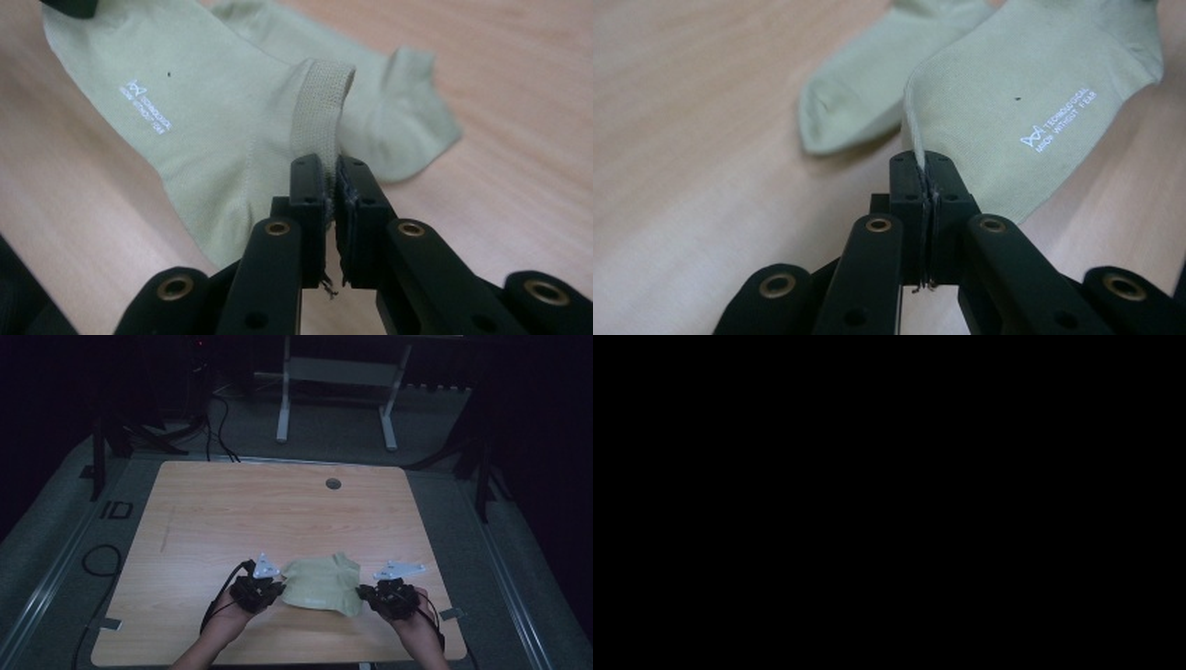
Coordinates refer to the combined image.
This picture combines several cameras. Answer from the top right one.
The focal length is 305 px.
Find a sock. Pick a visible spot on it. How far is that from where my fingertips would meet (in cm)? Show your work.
Where the fingertips would meet: pixel (915, 187), depth: about 11.4 cm
Sock: pixel (1027, 89), depth: about 13.1 cm
Ahead = object depth - fingertip depth = 13.1 - 11.4 = 1.7 cm
Right of the fingertips: about 5.0 cm
Down from the fingertips: about -4.1 cm
Distance = sqrt(ahead^2 + right^2 + down^2) = sqrt(1.7^2 + 5.0^2 + (-4.1)^2) = 6.7 cm
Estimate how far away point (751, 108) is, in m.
0.192
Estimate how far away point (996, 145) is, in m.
0.113
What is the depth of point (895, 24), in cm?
23.7
